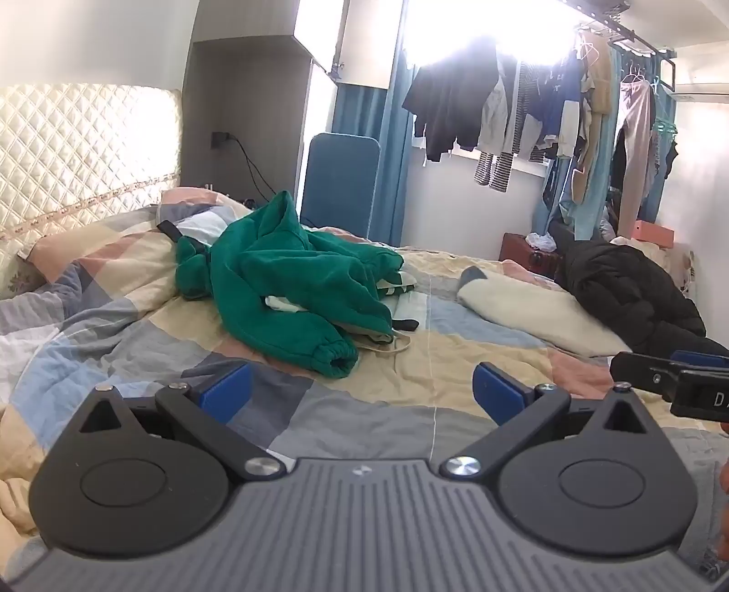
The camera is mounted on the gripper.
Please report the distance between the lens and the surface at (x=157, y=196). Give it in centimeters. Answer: Relative to the camera, the surface at (x=157, y=196) sits at a depth of 116.2 cm.
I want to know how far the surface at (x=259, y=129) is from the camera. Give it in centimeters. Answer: The surface at (x=259, y=129) is at a depth of 168.7 cm.
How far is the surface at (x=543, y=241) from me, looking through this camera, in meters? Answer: From the viewpoint of this photo, the surface at (x=543, y=241) is 2.391 m away.
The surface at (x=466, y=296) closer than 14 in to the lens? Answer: Nope.
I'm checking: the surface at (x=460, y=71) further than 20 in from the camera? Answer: Yep.
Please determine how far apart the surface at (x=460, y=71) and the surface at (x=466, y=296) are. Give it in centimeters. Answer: The distance of the surface at (x=460, y=71) from the surface at (x=466, y=296) is about 135.1 cm.
